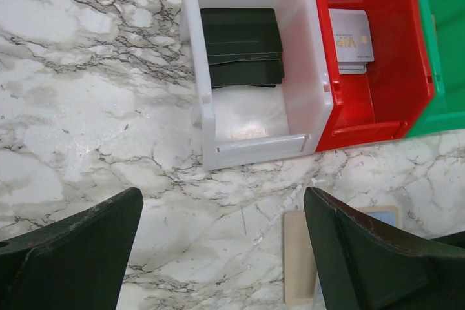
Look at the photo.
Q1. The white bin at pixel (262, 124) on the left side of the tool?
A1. No

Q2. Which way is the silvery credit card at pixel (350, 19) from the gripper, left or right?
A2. Relative to my fingers, the silvery credit card at pixel (350, 19) is on my right.

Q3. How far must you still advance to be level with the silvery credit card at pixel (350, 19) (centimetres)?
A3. Along where the gripper points, the separation between its tips and the silvery credit card at pixel (350, 19) is 26.0 centimetres.

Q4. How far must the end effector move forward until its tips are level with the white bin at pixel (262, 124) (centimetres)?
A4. The white bin at pixel (262, 124) lies ahead of the gripper tips, along the gripper axis, by 15.1 centimetres.

